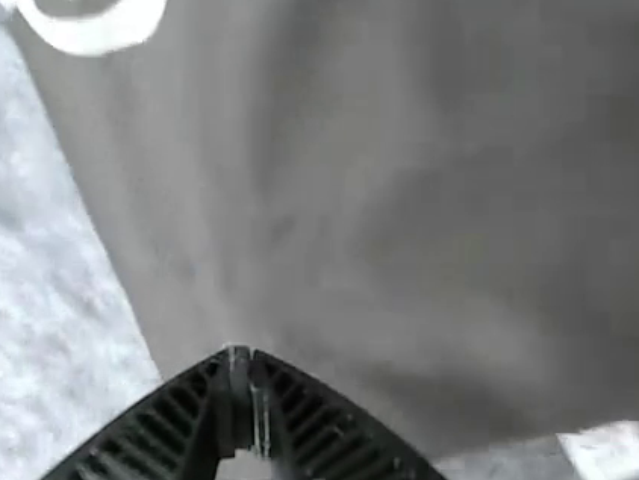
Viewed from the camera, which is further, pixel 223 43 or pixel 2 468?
pixel 2 468

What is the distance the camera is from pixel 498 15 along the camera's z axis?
14.8cm

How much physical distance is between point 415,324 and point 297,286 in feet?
0.10

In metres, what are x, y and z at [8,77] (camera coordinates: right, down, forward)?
(-0.068, -0.035, 0.147)

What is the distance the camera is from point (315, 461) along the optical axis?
3.82 inches

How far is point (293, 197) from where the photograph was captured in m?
0.16

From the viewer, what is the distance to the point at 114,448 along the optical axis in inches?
3.84

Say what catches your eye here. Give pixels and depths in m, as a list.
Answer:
- dark shirt (417,174): 0.159 m

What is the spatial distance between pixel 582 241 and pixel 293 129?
0.07 m

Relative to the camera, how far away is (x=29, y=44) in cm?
14.5

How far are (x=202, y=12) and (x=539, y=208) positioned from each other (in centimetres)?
8.7

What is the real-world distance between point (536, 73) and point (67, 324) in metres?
0.12

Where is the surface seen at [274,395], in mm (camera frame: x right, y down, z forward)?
(-7, 26, 114)

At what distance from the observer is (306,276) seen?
0.531ft

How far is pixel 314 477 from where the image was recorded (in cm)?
9.4

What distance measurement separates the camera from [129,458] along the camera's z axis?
0.314 feet

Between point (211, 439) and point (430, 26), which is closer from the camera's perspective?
point (211, 439)

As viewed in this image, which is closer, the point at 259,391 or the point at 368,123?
the point at 259,391
